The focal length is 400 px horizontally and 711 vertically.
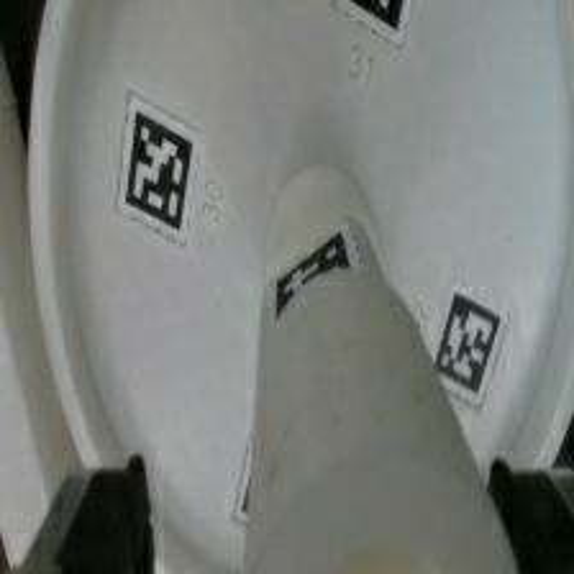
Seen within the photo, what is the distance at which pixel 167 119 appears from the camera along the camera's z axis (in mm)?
138

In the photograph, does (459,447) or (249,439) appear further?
(249,439)

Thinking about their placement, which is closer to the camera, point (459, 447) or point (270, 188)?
point (459, 447)

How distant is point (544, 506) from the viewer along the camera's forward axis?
71 millimetres

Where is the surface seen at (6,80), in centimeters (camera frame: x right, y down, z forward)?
(-9.7, -3.9, 13.7)

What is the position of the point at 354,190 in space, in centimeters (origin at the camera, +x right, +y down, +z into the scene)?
(2.3, -1.8, 14.3)

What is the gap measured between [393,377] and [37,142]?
0.12 m

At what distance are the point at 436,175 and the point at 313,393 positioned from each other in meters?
0.10

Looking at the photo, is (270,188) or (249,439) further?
(249,439)

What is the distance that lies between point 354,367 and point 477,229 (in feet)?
0.34

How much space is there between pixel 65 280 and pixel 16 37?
0.159 feet

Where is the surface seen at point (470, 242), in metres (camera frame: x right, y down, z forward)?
(0.067, -0.008, 0.151)

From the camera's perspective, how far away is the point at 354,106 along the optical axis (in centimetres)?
14.0

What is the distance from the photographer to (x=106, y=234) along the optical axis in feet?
0.48

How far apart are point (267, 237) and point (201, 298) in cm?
2.9

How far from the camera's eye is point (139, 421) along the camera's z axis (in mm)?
162

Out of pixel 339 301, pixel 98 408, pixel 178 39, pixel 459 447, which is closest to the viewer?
pixel 459 447

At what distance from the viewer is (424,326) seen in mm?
158

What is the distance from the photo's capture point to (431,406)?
0.06 meters

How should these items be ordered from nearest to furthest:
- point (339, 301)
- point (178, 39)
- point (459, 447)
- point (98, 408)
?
point (459, 447), point (339, 301), point (178, 39), point (98, 408)

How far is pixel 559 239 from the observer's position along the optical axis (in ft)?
0.50

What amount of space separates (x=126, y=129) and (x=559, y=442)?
0.559 ft

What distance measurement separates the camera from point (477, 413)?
0.17 meters
